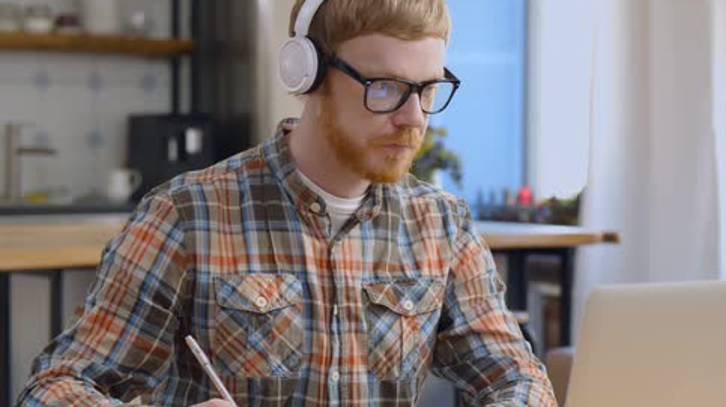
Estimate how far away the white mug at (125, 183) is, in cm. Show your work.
Edge pixels: (123, 167), (123, 203)
Physical size ~ 14.1 cm
Size in the image = 203 - 167 = 36 px
Focal length ~ 1380 px
Distance from the camera = focal length * physical size / size in the image = 1380 * 14.1 / 36 = 540.5 cm
